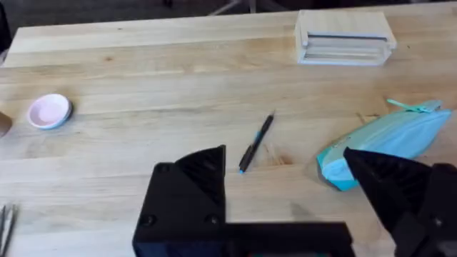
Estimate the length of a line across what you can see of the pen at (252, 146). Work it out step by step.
Actual span ≈ 13.3 cm
Endpoints: (239, 172), (271, 112)
Span in the image = √((271 - 239)² + (172 - 112)²) = 68 px
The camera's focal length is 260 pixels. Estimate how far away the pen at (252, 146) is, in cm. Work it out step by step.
Distance = focal length · actual span / span in the image = 260 · 13.3 / 68 = 50.9 cm
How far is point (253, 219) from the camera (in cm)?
43.2
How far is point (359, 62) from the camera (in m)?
0.554
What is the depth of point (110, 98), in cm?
52.9
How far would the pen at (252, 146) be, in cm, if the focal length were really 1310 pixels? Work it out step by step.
Distance = focal length · actual span / span in the image = 1310 · 13.3 / 68 = 256.2 cm
